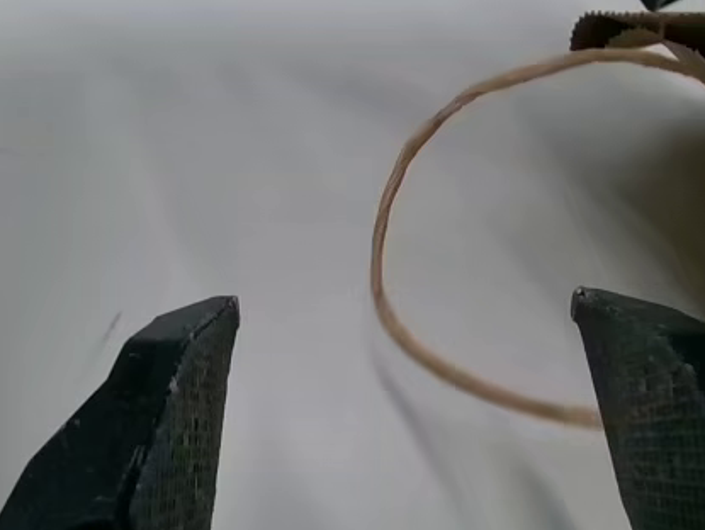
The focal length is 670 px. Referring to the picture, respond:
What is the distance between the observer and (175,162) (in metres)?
0.209

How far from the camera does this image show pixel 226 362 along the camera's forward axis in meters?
0.098

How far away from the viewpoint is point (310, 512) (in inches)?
5.83

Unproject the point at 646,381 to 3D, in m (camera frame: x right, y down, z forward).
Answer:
(0.035, 0.014, 0.081)

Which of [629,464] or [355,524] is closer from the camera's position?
[629,464]

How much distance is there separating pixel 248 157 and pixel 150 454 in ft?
0.514

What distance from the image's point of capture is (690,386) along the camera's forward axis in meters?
0.071

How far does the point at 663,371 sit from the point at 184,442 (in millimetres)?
54

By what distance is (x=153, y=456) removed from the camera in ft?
0.214

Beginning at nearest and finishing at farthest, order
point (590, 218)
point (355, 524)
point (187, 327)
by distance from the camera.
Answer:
point (187, 327), point (355, 524), point (590, 218)

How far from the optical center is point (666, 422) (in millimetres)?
75

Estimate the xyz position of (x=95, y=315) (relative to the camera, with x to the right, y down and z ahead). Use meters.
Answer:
(-0.068, 0.013, 0.175)

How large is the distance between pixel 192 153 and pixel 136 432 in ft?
0.516

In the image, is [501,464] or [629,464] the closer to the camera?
[629,464]

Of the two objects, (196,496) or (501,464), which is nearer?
(196,496)

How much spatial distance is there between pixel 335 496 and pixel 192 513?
78 millimetres

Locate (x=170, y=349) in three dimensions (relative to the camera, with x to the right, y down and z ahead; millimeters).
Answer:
(-21, 10, 77)

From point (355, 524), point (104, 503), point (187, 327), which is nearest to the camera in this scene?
point (104, 503)

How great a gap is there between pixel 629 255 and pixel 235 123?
0.428 ft

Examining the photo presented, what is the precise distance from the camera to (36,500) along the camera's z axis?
60mm

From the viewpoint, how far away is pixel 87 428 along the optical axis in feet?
0.219

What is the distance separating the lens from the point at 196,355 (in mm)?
80
